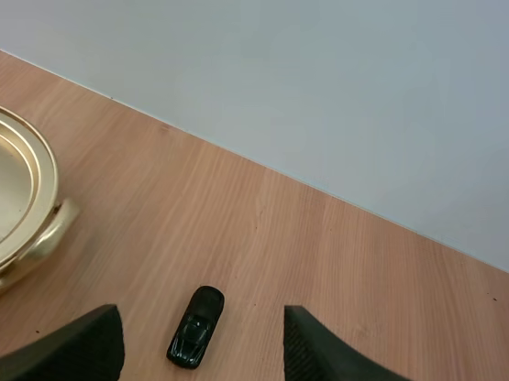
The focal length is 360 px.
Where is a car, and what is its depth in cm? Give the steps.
Position in the image: (196, 340)
Edge pixels: (179, 365), (214, 287)
Size in pixels = √((214 - 179)² + (365 - 287)²) = 85 px
Real size ≈ 6.7 cm
Distance = focal length × real size / size in pixels = 360 × 6.7 / 85 = 28.4 cm
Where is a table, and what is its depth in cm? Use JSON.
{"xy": [333, 276], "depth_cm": 37.6}
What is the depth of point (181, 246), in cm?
33.9
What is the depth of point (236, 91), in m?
0.379
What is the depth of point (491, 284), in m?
0.448
